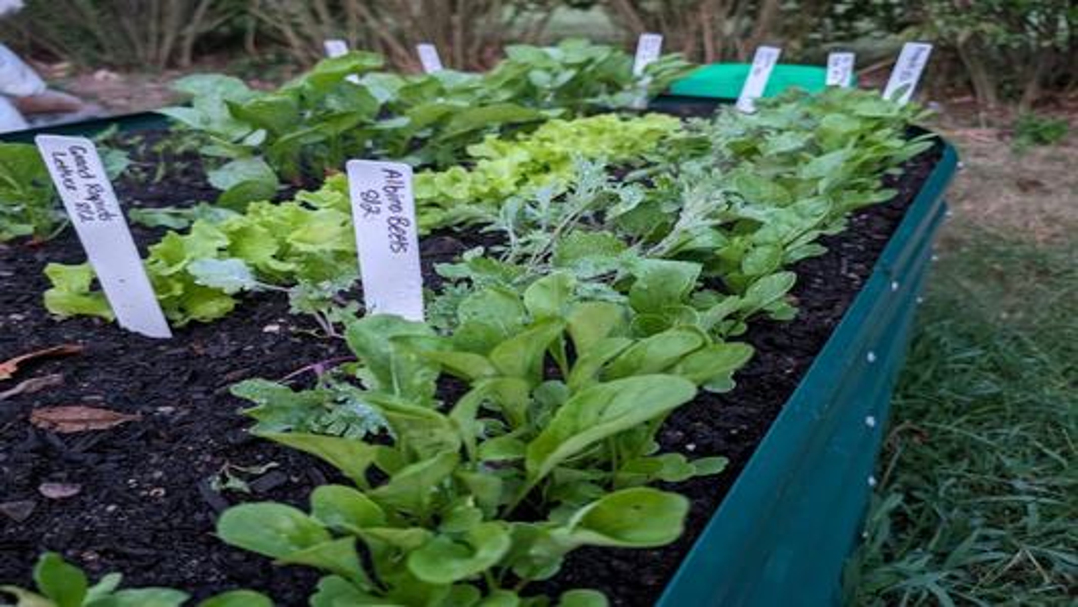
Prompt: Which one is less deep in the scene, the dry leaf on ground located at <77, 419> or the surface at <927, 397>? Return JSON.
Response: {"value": "dry leaf on ground located at <77, 419>"}

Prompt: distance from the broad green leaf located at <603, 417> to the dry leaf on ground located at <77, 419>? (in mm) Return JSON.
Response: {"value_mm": 289}

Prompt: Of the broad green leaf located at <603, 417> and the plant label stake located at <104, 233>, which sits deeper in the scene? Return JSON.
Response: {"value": "plant label stake"}

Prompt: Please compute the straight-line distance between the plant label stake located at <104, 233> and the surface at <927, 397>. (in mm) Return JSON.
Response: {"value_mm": 662}

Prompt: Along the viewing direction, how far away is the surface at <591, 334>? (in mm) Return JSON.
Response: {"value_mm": 546}

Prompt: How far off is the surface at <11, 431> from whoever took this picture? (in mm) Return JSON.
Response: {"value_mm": 621}

